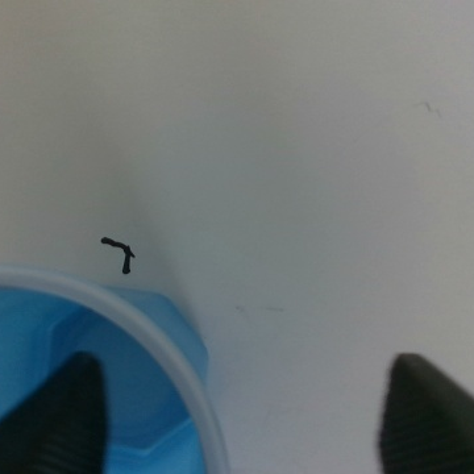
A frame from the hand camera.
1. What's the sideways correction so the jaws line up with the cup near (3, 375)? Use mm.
Left by 63 millimeters.
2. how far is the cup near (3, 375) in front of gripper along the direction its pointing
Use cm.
3.6 centimeters.
